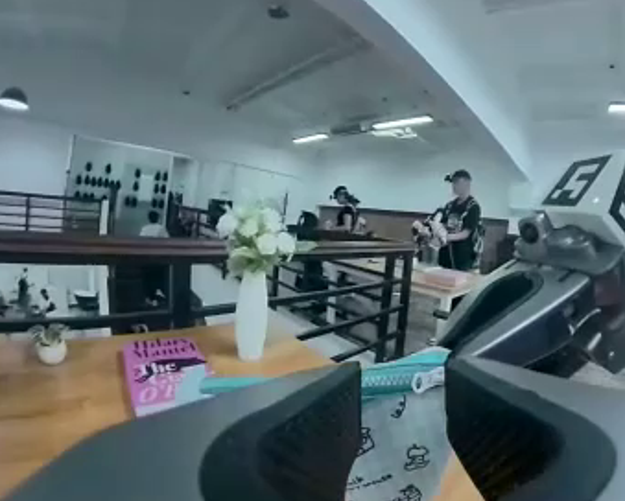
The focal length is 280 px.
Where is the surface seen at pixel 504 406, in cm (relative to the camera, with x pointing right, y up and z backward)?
(4.8, -4.4, -5.7)

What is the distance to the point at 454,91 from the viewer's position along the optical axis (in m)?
1.606

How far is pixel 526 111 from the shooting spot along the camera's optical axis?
297.6cm

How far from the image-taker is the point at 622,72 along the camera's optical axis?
1.598 m

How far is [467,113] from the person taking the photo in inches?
74.28

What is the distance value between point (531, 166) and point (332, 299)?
3.911 metres

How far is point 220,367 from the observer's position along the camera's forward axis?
63.1 cm

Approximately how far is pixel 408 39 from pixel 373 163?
4.306 meters

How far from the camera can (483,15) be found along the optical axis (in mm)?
1761

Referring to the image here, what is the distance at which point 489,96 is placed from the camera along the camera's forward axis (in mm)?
2039

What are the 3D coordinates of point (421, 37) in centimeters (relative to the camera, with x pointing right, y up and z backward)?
(56.5, 126.6, -128.5)

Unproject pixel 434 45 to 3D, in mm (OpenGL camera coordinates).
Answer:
(695, 1319, -1377)

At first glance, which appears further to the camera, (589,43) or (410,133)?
(410,133)

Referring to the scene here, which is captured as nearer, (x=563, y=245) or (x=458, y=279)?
(x=563, y=245)

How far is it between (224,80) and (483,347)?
5435mm

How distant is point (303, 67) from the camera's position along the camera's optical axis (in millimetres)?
3526

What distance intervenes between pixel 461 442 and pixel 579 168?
21.0 centimetres

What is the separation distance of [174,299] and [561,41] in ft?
13.145

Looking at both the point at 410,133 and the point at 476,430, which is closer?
the point at 476,430

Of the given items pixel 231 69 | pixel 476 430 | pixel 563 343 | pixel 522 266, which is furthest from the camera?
pixel 231 69

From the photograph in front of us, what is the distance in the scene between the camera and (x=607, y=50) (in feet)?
4.858

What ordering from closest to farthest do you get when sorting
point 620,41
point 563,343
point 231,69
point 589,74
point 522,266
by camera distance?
point 563,343 < point 522,266 < point 620,41 < point 589,74 < point 231,69

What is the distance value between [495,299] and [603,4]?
3.411 meters
